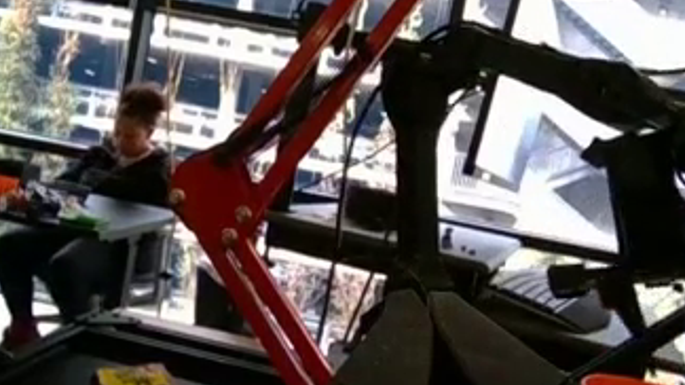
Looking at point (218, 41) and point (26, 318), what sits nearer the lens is point (26, 318).
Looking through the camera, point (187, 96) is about 11 ft away.
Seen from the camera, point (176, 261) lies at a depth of 9 ft.
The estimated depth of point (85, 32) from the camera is 11 ft.
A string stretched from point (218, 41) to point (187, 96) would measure 1 ft.
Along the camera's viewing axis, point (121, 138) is 9 ft out.
